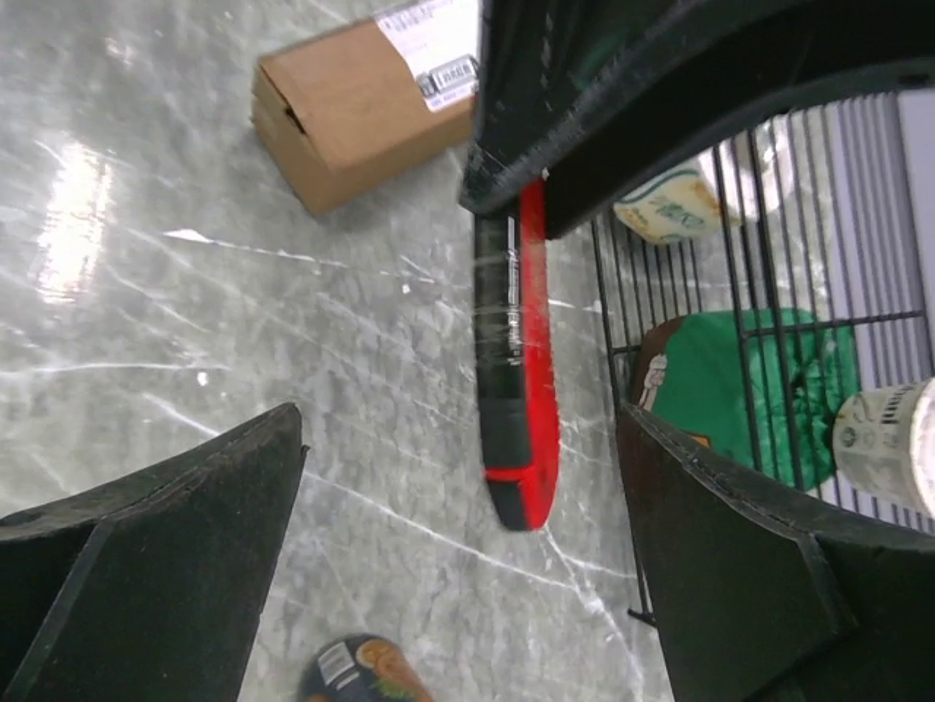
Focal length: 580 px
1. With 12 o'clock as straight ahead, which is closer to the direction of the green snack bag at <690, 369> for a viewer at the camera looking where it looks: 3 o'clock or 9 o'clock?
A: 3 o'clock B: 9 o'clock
A
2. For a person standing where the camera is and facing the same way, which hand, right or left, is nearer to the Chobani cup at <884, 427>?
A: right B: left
A
